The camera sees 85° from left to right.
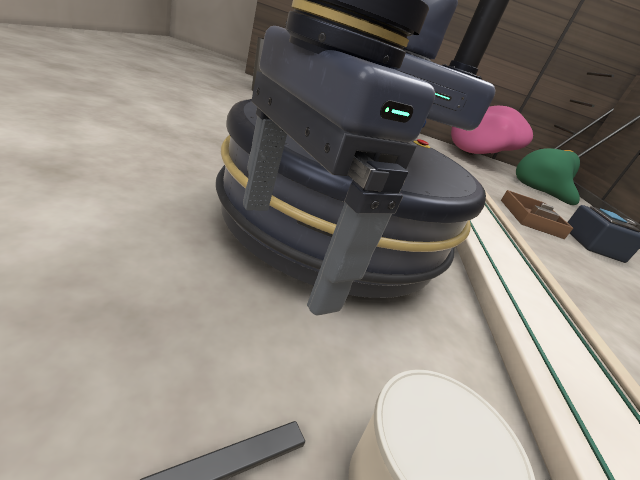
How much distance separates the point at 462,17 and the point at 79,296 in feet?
9.02

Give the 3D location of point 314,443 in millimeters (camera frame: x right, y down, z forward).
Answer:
(-7, 255, 438)

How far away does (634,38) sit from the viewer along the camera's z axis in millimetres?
2266

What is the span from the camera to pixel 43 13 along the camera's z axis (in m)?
1.99

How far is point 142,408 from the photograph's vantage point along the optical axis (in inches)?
16.25

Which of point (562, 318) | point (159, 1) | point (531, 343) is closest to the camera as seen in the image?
point (531, 343)

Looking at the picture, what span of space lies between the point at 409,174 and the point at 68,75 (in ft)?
4.84

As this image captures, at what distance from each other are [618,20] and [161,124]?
112.21 inches

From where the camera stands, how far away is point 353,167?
16.3 centimetres

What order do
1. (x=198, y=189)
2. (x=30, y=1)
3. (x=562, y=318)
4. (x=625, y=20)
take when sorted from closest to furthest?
(x=562, y=318), (x=198, y=189), (x=30, y=1), (x=625, y=20)

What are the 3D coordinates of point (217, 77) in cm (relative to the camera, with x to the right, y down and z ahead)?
(-66.0, -104.6, 224.4)

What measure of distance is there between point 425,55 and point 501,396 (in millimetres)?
598

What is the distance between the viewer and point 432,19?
0.56 m

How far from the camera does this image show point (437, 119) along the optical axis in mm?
582

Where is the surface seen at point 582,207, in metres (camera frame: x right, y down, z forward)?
(1.163, -0.144, 1.545)

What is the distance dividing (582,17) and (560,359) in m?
2.63

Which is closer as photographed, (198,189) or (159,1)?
(198,189)

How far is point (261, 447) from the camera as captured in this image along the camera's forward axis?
1.323ft

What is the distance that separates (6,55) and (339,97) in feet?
6.10

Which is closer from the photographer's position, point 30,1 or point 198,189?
point 198,189

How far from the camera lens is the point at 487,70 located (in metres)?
2.47

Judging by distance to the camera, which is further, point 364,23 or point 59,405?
point 59,405

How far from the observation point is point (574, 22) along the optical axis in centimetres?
227.1
